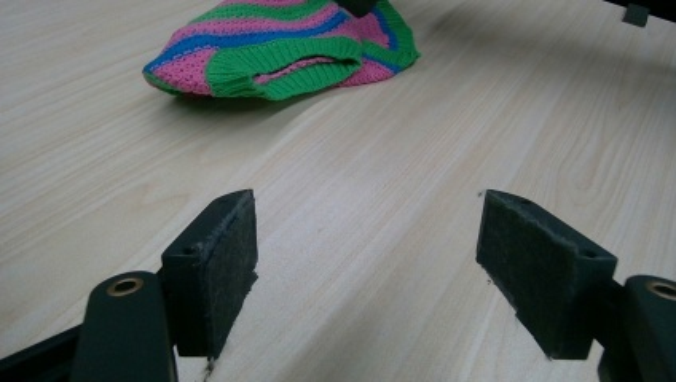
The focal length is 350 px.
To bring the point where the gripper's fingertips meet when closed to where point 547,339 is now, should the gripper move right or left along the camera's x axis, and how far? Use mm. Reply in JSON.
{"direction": "right", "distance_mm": 35}

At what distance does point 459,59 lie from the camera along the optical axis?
11.01 inches

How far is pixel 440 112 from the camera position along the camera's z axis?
0.778 ft

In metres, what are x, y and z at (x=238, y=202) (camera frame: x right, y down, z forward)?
(-0.026, 0.003, 0.090)

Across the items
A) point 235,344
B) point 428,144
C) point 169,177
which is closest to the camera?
point 235,344

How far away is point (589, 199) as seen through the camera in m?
0.20

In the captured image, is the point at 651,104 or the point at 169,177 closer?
the point at 169,177

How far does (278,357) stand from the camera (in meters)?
0.14

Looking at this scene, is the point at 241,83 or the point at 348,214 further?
the point at 241,83

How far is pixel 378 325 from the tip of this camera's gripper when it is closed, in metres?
0.06

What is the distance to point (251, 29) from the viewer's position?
0.23m

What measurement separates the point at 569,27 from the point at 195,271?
1.311 ft

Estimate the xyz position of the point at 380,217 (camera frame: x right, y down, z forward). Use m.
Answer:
(0.022, 0.014, 0.181)

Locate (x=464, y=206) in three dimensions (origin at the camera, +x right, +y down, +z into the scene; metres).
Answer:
(0.069, 0.008, 0.189)

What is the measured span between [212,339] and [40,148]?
0.19 meters

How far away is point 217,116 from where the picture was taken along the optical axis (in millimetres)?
218

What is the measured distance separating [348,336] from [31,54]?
28.9 cm

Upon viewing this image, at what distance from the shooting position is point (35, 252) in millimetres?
156

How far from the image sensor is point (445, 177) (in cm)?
20.1

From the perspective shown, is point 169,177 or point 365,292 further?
point 169,177

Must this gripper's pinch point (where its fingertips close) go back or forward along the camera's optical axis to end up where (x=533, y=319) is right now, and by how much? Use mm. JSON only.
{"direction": "back", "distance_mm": 35}

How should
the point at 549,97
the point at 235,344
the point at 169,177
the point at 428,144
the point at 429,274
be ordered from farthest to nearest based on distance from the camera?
the point at 549,97 → the point at 428,144 → the point at 169,177 → the point at 429,274 → the point at 235,344

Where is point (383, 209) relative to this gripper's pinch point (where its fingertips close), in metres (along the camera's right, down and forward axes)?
(0.014, 0.002, 0.071)

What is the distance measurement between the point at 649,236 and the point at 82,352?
246mm

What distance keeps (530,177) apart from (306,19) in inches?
7.64

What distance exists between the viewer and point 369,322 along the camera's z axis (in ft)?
0.48

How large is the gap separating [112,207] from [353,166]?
12.8 cm
